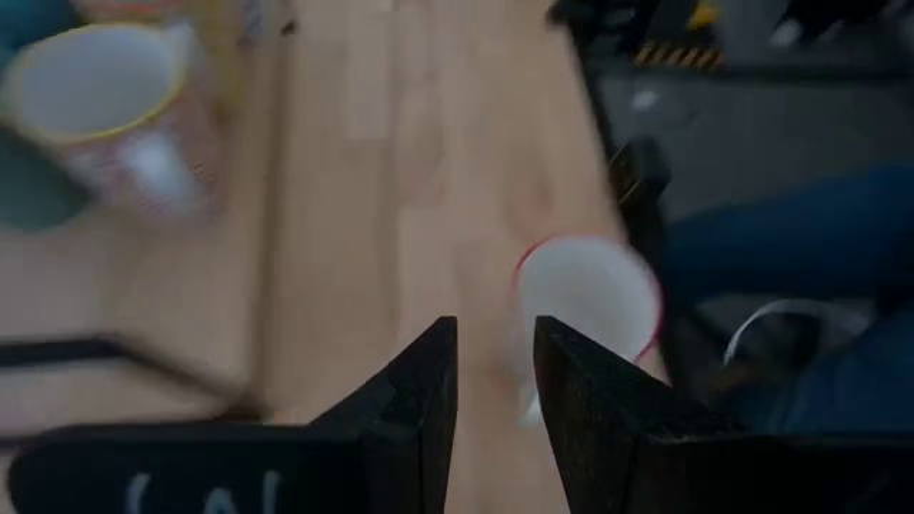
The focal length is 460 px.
Projected onto the approach axis, the distance from the fingertips to the red-rimmed mug seen at (586, 303) comes to 0.158 meters.
Laterally, the red-rimmed mug seen at (586, 303) lies away from the gripper tips by 0.065 meters to the right.
